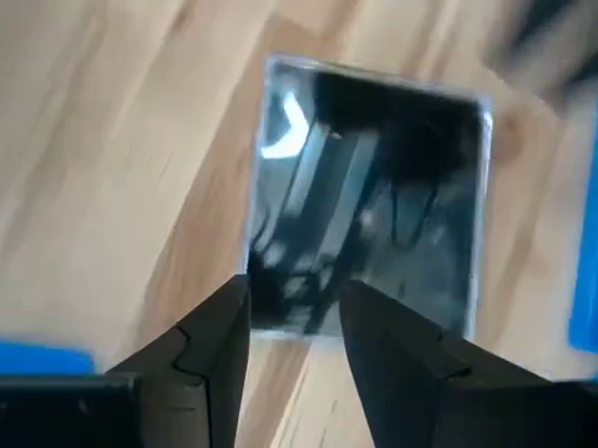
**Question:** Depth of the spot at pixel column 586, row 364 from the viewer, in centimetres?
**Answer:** 24 centimetres

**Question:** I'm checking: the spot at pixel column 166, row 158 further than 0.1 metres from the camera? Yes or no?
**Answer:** yes

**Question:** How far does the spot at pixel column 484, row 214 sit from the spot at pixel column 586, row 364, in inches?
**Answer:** 4 inches

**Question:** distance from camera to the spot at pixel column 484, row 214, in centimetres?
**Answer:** 24 centimetres

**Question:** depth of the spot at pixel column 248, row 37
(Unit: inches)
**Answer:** 9 inches

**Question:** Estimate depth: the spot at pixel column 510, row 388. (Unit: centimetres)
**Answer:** 5 centimetres

